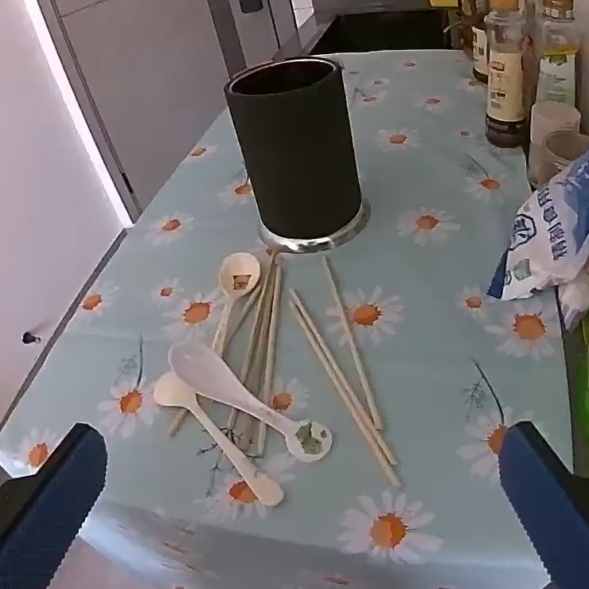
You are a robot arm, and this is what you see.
Is the black cylindrical utensil holder's width bigger than 2 inches? Reply YES or NO.
YES

Depth to the black cylindrical utensil holder, please. Report lengths in inches.
~15.0 inches

How far back from the lens is the blue-white packet (inches)?
~14.2 inches

